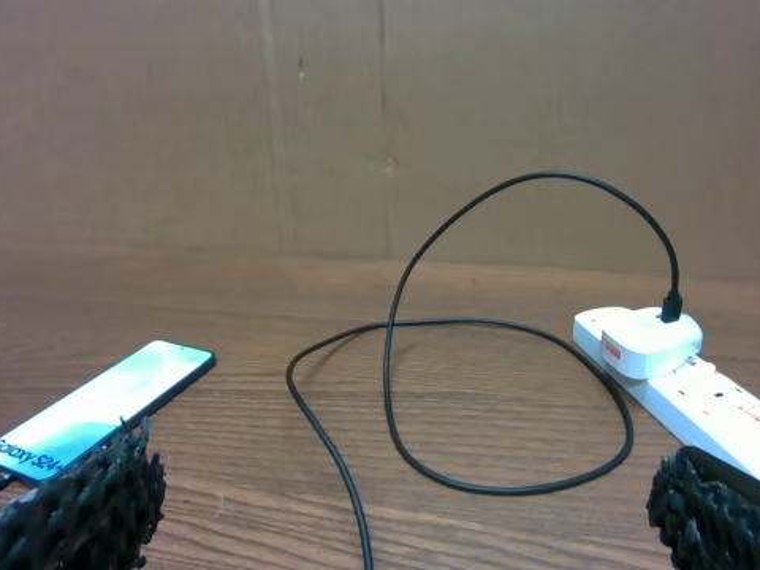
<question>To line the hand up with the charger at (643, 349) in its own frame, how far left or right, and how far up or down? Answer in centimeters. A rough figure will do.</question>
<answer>16 cm to the right and 12 cm down</answer>
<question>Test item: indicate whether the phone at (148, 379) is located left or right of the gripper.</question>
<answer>left</answer>
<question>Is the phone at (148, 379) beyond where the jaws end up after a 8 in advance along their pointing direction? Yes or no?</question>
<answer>yes</answer>
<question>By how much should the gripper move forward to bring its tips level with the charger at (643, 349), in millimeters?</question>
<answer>242 mm</answer>
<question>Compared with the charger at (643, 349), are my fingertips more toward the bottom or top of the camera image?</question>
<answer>bottom</answer>
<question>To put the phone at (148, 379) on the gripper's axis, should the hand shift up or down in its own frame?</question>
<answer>down</answer>
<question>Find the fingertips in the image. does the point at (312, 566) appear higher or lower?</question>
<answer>lower</answer>
